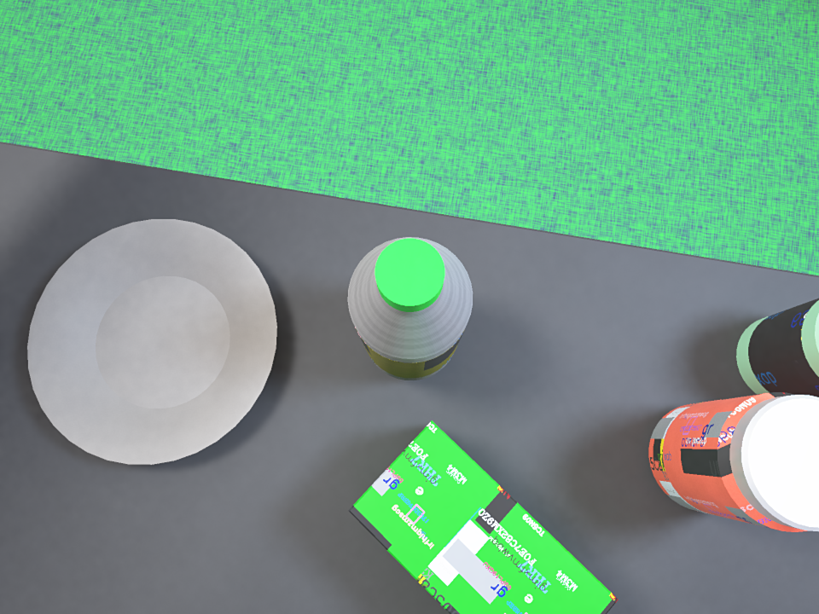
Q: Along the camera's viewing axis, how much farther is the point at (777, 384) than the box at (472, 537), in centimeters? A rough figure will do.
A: 6cm
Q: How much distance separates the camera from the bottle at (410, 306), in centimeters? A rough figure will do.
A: 27cm
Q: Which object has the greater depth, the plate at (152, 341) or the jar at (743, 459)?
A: the plate
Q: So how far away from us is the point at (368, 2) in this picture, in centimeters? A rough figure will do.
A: 134cm
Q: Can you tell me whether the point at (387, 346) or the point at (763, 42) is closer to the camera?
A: the point at (387, 346)
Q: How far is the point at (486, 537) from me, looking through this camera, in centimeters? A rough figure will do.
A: 32cm
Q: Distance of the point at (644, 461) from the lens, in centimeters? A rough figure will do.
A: 40cm
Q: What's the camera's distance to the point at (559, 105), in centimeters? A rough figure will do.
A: 128cm
